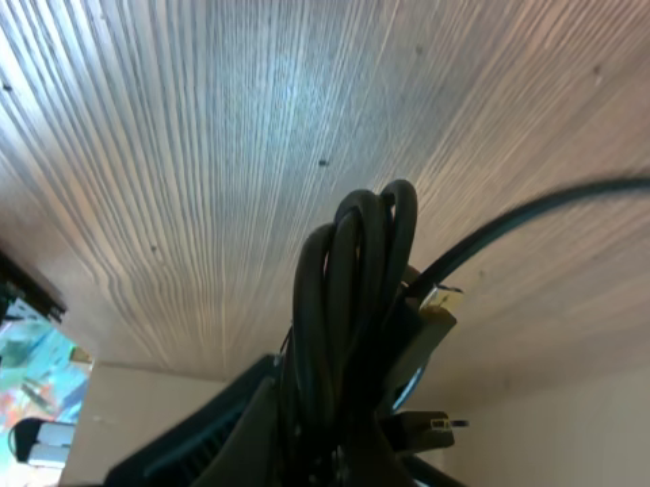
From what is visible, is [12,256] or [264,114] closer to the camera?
[264,114]

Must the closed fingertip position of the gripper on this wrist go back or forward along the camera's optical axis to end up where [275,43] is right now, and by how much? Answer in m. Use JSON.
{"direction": "forward", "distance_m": 0.096}

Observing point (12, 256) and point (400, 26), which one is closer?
point (400, 26)

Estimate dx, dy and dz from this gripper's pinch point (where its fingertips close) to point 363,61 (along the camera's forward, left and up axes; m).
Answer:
(0.100, -0.021, 0.115)

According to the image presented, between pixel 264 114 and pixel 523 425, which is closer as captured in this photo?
pixel 264 114

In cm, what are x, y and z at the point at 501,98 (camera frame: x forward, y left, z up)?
(20.6, -8.2, 6.8)

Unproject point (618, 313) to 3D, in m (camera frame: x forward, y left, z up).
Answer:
(0.415, -0.273, -0.065)

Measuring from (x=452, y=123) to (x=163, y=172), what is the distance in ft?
0.591

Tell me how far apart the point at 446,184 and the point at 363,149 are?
5.8 centimetres

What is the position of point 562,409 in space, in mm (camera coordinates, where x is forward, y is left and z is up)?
(658, -352, -246)

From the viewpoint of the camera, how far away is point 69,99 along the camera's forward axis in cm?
23.1

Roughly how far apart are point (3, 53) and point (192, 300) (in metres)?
0.331

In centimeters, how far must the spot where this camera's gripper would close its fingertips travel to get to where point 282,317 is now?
43.1

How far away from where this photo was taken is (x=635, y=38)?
0.175 metres

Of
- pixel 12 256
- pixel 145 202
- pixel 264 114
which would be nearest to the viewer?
pixel 264 114

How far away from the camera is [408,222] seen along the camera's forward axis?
107 millimetres

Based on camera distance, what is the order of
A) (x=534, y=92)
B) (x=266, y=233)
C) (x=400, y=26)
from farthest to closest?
(x=266, y=233), (x=534, y=92), (x=400, y=26)

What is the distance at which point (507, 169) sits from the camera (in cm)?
25.0

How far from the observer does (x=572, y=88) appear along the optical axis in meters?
0.199

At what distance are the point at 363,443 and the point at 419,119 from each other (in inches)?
7.35

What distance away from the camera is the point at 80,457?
0.843m

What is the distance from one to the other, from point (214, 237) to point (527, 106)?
244 millimetres

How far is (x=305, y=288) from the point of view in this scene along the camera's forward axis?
0.089 metres

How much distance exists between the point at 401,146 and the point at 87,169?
0.674 ft

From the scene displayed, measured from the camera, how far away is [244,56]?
0.198 m

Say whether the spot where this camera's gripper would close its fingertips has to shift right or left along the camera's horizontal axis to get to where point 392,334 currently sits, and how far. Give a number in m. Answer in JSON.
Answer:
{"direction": "right", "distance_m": 0.020}

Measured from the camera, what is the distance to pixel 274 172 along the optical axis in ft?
0.890
